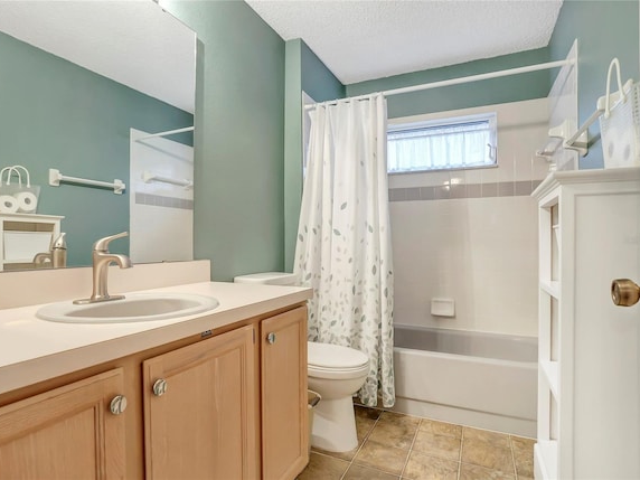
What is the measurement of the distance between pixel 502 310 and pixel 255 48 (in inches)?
97.2

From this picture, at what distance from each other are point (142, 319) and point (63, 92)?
818 mm

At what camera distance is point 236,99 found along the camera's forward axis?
77.7 inches

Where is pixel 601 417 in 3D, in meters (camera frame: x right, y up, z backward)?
(0.80, -0.51, -1.06)

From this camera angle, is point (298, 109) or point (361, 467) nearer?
point (361, 467)

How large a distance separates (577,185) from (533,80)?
2.03 metres

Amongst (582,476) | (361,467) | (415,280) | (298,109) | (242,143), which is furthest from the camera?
(415,280)

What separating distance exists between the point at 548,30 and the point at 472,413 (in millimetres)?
2441

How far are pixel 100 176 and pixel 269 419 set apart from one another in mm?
1030

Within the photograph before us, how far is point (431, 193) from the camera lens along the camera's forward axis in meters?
2.93

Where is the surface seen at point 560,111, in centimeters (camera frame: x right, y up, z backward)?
(145, 78, -225)

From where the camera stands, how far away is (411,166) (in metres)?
3.01

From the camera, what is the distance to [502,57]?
8.95 feet

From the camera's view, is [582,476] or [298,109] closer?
[582,476]

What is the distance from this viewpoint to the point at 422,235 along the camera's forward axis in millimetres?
2945

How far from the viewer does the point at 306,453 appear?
4.90 feet

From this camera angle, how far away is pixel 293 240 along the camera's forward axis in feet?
8.10

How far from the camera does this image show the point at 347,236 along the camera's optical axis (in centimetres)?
226

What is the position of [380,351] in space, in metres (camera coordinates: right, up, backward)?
(0.37, -0.68, -2.21)

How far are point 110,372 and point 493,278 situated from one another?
2672 millimetres

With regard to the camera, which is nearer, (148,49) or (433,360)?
(148,49)

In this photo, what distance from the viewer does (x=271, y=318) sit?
125 centimetres

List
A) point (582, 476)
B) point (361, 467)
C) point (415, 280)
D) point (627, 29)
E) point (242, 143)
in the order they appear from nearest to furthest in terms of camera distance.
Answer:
point (582, 476)
point (627, 29)
point (361, 467)
point (242, 143)
point (415, 280)
